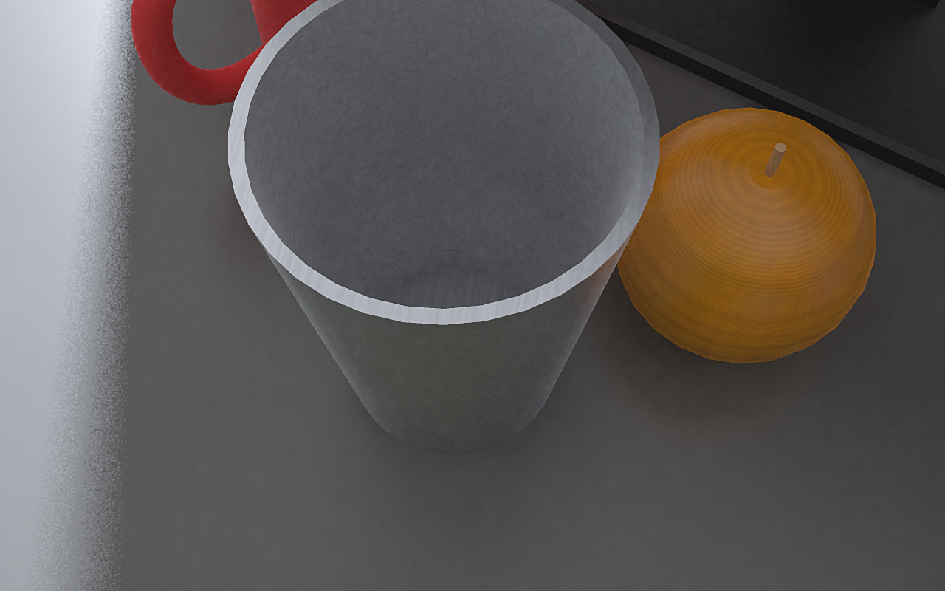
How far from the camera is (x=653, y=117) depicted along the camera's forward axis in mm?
203

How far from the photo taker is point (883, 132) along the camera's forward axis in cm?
31.7

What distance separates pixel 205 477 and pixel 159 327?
0.046 metres

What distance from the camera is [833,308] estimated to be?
0.847 ft

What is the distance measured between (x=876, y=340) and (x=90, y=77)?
0.810 feet

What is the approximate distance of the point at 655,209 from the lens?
26.0 centimetres

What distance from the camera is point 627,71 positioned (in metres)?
0.207

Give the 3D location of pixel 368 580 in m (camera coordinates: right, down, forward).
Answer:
(-0.026, 0.071, 0.270)

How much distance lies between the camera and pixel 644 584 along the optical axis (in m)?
0.269

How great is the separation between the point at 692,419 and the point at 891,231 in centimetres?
8.5

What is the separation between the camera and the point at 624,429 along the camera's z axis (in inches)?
11.31

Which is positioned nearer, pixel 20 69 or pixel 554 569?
pixel 554 569

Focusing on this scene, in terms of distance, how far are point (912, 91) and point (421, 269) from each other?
15.6 centimetres

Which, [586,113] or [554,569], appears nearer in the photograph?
[586,113]

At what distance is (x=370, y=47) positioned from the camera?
0.750ft

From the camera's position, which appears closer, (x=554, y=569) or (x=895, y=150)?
(x=554, y=569)

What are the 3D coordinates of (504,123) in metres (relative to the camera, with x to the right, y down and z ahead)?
(0.007, -0.039, 0.250)
